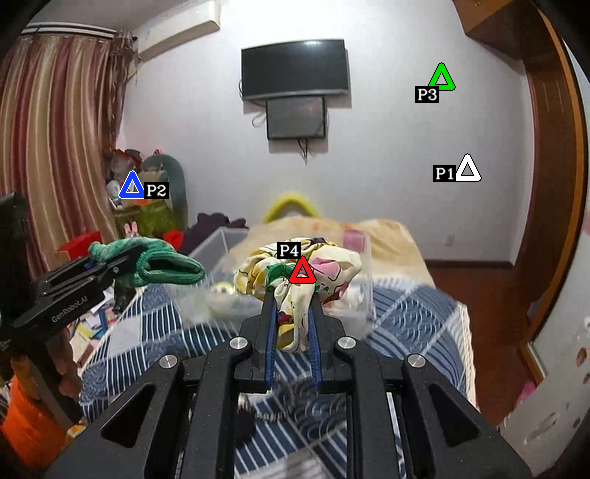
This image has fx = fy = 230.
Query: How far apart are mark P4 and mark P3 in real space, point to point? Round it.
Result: 184 cm
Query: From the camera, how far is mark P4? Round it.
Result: 12 cm
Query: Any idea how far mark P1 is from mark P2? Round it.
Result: 260 cm
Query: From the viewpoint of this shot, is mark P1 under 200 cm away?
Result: yes
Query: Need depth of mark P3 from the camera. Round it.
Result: 100 cm
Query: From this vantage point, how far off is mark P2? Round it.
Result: 148 cm
